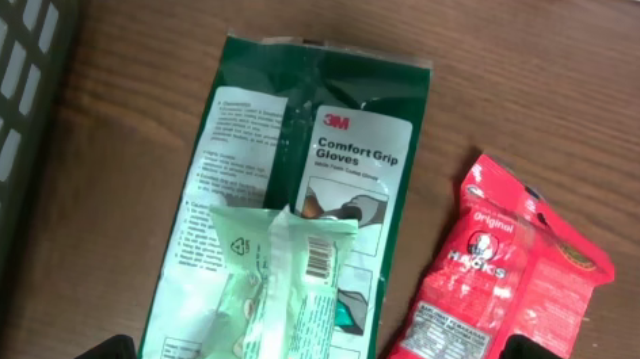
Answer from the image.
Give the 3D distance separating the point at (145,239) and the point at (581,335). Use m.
about 0.294 metres
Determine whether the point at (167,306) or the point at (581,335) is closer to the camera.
the point at (167,306)
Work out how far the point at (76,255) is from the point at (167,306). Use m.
about 0.065 metres
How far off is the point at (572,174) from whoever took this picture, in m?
about 0.323 metres
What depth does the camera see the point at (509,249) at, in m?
about 0.262 metres
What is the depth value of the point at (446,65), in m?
about 0.329 metres
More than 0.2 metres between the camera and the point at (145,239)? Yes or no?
yes
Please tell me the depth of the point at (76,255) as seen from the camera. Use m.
about 0.259 metres
